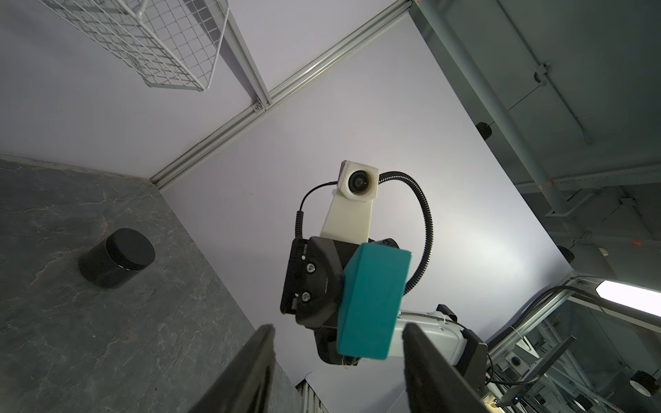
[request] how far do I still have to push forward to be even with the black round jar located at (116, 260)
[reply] roughly 0.209m
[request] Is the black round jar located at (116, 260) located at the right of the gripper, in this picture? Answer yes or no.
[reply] no
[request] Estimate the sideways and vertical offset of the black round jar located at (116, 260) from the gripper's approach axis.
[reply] 0.320m left and 0.136m down
